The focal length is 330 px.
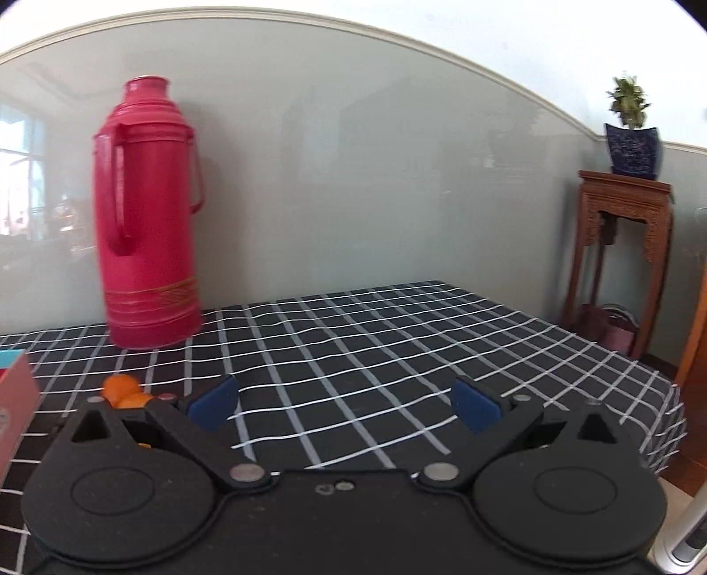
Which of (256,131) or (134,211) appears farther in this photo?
(256,131)

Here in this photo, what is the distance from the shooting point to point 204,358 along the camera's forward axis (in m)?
0.35

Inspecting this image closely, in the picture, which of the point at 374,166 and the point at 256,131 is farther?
the point at 374,166

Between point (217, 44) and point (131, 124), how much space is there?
270 millimetres

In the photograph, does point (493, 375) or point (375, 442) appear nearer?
point (375, 442)

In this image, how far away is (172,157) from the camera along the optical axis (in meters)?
0.34

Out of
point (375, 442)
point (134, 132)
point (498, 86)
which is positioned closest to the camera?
point (375, 442)

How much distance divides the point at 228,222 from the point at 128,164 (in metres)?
0.23

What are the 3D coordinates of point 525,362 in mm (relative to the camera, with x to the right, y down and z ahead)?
(217, 73, 349)

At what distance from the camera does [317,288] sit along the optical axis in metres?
0.61

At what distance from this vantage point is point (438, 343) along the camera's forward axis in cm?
40.7

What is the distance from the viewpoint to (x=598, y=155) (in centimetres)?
96.6

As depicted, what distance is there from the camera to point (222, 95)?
0.44 meters

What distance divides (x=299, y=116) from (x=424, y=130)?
0.891ft

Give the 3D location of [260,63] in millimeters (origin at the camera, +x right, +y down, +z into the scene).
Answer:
(-146, -411, 449)

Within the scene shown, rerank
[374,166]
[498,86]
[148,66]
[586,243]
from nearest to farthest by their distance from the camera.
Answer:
[148,66]
[374,166]
[498,86]
[586,243]

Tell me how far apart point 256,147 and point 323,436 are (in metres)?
0.46

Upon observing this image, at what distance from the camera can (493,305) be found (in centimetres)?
54.6

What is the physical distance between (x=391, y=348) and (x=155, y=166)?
362mm

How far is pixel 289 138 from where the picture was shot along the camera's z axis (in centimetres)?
51.3

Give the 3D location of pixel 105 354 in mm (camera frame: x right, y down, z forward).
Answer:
(-310, 70, 341)

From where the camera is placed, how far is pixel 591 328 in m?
0.78

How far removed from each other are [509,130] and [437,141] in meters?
0.27
